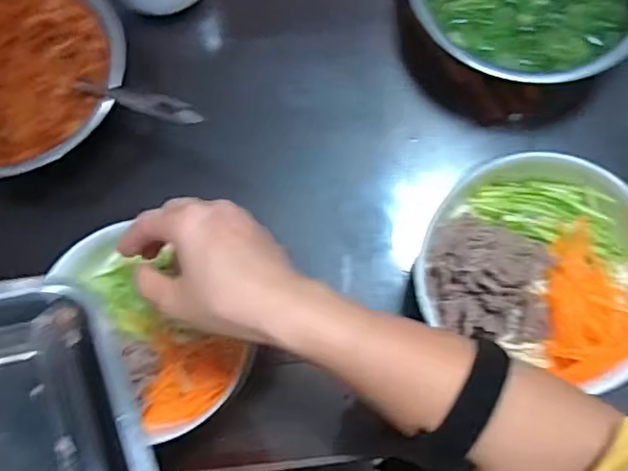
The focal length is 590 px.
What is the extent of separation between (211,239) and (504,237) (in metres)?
0.24

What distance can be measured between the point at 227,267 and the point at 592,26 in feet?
1.34

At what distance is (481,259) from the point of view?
1.476 feet

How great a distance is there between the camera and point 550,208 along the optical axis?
470 millimetres

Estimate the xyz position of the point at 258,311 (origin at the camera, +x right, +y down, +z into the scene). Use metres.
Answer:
(-0.031, 0.043, 0.335)

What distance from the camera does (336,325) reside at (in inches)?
13.00

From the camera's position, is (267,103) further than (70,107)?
Yes

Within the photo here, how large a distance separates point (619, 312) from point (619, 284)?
1.18 inches

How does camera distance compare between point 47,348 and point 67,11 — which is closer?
point 47,348

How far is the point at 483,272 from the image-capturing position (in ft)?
1.45

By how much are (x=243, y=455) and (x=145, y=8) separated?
0.47m

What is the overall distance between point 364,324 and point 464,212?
0.21 metres

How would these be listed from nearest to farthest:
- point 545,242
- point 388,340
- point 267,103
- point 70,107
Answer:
point 388,340
point 545,242
point 70,107
point 267,103

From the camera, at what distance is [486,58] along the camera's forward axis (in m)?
0.53

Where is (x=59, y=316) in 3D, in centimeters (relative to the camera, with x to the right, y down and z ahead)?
(-18.3, 5.9, 44.3)

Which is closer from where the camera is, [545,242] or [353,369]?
[353,369]

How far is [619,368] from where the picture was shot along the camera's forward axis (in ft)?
1.41

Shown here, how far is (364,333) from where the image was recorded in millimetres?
328

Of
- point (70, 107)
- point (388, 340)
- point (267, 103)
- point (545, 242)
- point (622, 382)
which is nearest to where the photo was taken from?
point (388, 340)

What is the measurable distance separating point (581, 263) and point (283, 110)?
0.33m

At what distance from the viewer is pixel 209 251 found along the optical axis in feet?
1.14

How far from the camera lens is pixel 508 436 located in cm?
31.2

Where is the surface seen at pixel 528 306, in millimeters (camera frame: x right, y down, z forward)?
(169, 56, 452)
